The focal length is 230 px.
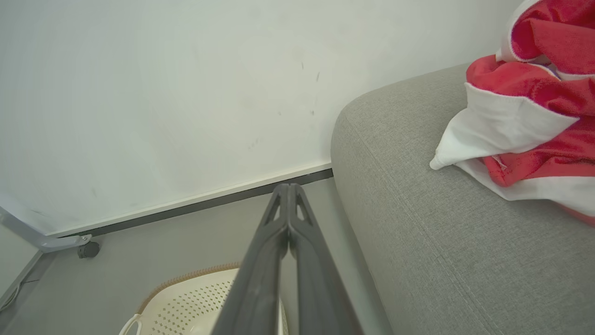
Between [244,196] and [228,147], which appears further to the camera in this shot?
[244,196]

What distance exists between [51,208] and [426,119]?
120.7 cm

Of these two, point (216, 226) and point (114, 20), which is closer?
point (114, 20)

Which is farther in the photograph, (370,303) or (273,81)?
(273,81)

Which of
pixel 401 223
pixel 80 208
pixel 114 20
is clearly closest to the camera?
pixel 401 223

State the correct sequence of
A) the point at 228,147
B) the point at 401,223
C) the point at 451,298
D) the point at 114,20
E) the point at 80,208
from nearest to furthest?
the point at 451,298 → the point at 401,223 → the point at 114,20 → the point at 228,147 → the point at 80,208

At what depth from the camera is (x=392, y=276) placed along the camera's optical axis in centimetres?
28.6

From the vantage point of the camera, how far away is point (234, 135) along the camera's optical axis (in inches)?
26.29

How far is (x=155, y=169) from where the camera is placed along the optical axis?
0.73 meters

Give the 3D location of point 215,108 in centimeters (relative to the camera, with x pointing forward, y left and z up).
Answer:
(61.1, 21.6, 20.6)

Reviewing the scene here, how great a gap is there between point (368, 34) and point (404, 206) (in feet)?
1.48

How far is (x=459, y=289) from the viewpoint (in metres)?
0.20

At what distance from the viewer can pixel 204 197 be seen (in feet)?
2.66

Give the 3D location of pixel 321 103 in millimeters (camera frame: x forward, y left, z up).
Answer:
(623, -69, 223)

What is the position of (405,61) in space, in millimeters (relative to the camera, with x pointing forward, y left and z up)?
(562, -272, 309)

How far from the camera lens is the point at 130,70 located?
534 millimetres

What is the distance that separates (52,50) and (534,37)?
0.84 meters

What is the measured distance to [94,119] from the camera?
0.60 meters

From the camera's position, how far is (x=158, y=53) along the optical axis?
51.7cm

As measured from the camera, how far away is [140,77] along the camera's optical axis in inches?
21.53

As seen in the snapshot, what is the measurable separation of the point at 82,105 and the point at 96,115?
0.04 m

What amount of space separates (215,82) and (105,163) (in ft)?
1.50

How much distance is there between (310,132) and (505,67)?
507mm
